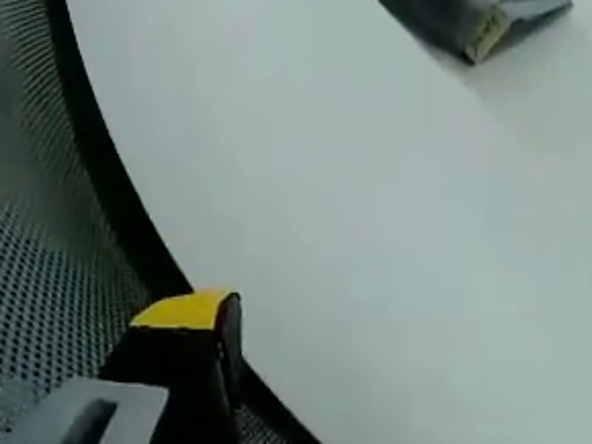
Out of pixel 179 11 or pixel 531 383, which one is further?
pixel 179 11

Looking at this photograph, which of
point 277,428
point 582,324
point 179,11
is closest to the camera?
point 277,428

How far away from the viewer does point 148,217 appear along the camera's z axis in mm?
203

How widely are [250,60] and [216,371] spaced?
0.628ft

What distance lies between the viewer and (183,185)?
20.9 centimetres

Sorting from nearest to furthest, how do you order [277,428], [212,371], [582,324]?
[212,371] → [277,428] → [582,324]

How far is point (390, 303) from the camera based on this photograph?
0.202m

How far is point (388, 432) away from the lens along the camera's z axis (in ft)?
0.591

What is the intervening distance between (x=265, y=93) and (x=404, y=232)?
4.15 inches

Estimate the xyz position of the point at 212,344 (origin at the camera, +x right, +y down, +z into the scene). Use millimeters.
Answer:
(-21, 29, 97)

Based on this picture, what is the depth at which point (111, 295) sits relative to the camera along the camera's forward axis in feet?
0.614

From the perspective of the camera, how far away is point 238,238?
0.204 metres

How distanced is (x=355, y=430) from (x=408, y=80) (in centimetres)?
20.0

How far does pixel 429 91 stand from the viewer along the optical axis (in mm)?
247

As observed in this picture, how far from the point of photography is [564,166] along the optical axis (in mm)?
241

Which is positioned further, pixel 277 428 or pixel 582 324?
pixel 582 324

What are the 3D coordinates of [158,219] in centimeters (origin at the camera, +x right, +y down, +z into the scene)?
(-6.6, 0.2, 20.1)

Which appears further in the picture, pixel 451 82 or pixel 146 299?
pixel 451 82

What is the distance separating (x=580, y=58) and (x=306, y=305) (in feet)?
0.973

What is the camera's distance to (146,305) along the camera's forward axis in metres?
0.190

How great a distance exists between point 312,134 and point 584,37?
0.275 metres

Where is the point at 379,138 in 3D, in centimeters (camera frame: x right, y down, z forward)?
(4.6, -4.6, 23.1)

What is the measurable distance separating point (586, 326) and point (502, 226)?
0.263ft
